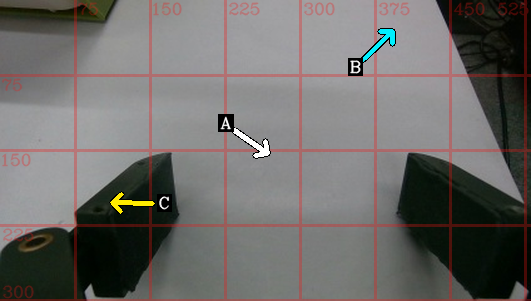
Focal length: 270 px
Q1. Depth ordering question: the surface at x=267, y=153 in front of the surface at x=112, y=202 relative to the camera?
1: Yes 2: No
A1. 2

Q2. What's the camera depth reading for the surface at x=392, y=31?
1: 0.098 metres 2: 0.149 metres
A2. 2

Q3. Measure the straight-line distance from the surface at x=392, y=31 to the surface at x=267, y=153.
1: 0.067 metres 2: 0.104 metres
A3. 2

